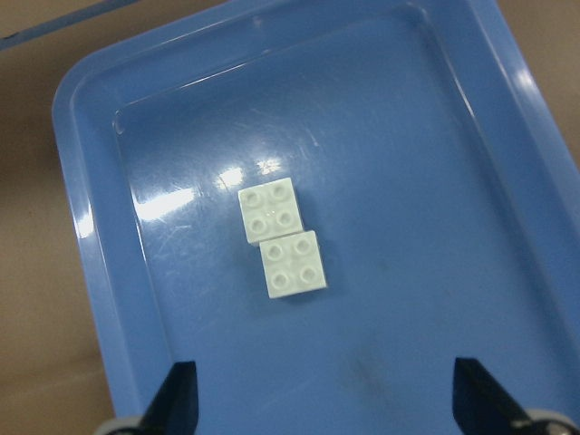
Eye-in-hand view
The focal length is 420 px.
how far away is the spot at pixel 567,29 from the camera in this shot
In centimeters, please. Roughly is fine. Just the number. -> 26
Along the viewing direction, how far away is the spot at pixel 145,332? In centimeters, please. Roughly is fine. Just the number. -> 24
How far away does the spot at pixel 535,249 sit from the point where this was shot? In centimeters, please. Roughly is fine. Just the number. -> 23
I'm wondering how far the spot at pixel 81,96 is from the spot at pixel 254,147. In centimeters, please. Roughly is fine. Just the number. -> 11
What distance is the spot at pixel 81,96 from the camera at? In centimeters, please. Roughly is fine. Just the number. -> 26
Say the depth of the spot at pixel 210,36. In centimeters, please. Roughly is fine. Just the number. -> 26
